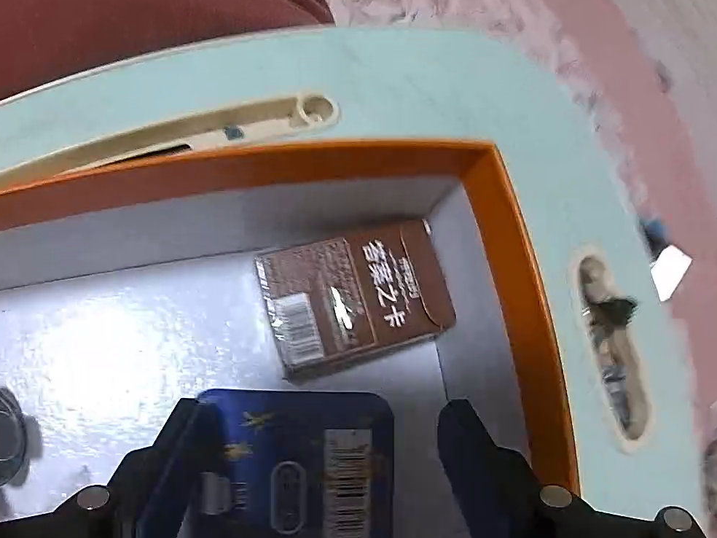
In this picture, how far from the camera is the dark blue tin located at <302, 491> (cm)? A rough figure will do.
About 14 cm
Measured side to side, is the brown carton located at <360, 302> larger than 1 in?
Yes
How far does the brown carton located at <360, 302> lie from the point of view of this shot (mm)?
About 153 mm
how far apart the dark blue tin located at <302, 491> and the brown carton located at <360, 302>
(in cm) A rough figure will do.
About 7 cm
